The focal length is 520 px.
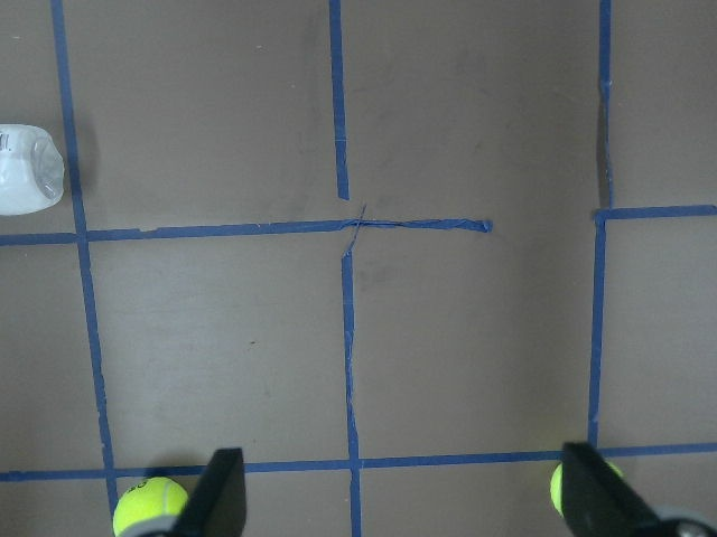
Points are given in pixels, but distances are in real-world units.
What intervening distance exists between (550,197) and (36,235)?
480 mm

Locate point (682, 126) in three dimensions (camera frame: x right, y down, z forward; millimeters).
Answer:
(295, -132, 474)

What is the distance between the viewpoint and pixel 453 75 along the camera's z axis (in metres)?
0.47

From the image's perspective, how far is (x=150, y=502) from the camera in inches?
18.59

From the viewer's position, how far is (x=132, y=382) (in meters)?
0.51

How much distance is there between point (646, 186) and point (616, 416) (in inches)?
8.94

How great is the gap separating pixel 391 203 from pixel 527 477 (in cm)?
30.8

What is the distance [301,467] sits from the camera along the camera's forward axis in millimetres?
523

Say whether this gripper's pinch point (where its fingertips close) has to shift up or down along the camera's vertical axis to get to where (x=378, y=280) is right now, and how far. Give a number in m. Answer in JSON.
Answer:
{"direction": "up", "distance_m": 0.048}

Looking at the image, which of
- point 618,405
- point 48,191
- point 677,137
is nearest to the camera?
point 48,191

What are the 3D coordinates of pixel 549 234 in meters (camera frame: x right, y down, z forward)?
(0.177, -0.034, 0.488)

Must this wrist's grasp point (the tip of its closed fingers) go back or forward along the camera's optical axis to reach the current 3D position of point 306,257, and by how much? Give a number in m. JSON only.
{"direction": "forward", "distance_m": 0.330}

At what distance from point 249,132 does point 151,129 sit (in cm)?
8.8

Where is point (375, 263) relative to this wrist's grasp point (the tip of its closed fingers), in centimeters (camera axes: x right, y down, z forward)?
(0.2, -6.4, 33.1)

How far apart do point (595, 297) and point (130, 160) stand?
0.45 m

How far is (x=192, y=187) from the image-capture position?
0.48 meters

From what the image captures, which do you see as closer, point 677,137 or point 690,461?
point 677,137

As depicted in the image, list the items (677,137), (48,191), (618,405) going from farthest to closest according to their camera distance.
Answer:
(618,405) > (677,137) > (48,191)

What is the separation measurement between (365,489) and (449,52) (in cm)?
42.8

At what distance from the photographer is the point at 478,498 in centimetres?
52.9

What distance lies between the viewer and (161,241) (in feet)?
1.60

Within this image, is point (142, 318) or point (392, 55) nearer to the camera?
point (392, 55)

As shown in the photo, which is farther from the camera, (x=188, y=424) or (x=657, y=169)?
(x=188, y=424)

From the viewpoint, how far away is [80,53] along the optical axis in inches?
18.14

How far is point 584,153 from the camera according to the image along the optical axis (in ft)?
1.57

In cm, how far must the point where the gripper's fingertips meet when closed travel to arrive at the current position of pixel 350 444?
37.8

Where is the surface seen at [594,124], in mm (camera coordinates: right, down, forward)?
(213, -133, 473)
